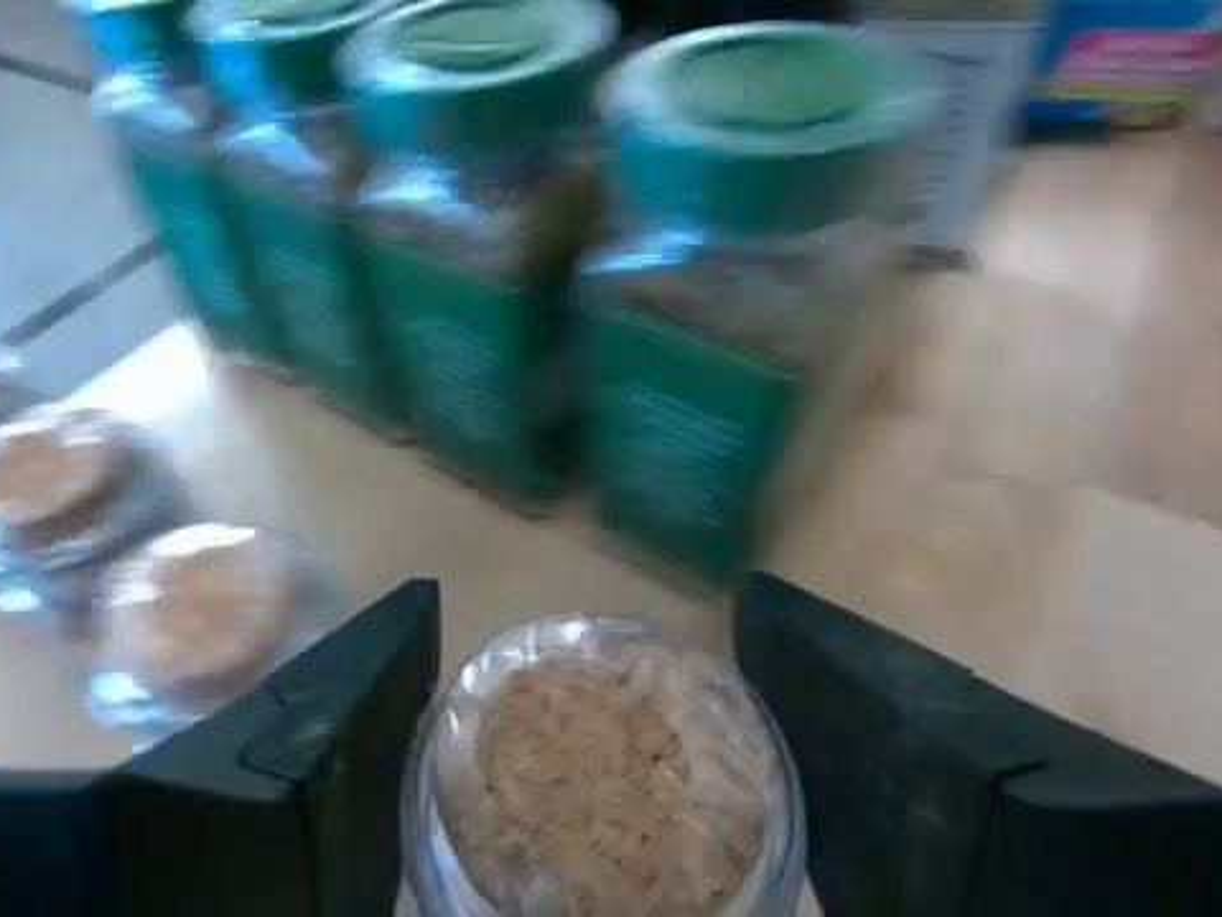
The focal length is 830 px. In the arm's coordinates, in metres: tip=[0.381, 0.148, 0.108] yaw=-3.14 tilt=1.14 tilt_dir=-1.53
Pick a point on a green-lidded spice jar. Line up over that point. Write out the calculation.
Green-lidded spice jar: at (467, 72)
Spot straight below the gripper: (590, 898)
Error right in the picture ≈ -0.014 m
Error up in the picture ≈ 0.082 m
Picture right, in the arm's axes = (cos(yaw), sin(yaw)) = (cos(-3.14), sin(-3.14)) = (-1.000, -0.002)
Picture up, in the arm's axes = (-sin(yaw), cos(yaw)) = (0.002, -1.000)
Move = error right · picture right + error up · picture up = -0.014 · (-1.000, -0.002) + 0.082 · (0.002, -1.000) = (0.014, -0.082) m
New position = tip + move = (0.381, 0.148) + (0.014, -0.082) = (0.395, 0.066) m
Length of the move = √(0.014² + (-0.082)²) = 0.083 m
Lined up to begin with (within 0.02 m)? 0.083 ≥ 0.02, so no
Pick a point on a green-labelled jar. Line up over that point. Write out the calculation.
Green-labelled jar: at (767, 113)
Spot straight below the gripper: (590, 898)
Error right in the picture ≈ 0.031 m
Error up in the picture ≈ 0.057 m
Picture right, in the arm's axes = (cos(yaw), sin(yaw)) = (cos(-3.14), sin(-3.14)) = (-1.000, -0.002)
Picture up, in the arm's axes = (-sin(yaw), cos(yaw)) = (0.002, -1.000)
Move = error right · picture right + error up · picture up = 0.031 · (-1.000, -0.002) + 0.057 · (0.002, -1.000) = (-0.031, -0.057) m
New position = tip + move = (0.381, 0.148) + (-0.031, -0.057) = (0.350, 0.091) m
Length of the move = √((-0.031)² + (-0.057)²) = 0.065 m
Lined up to begin with (within 0.02 m)? 0.065 ≥ 0.02, so no
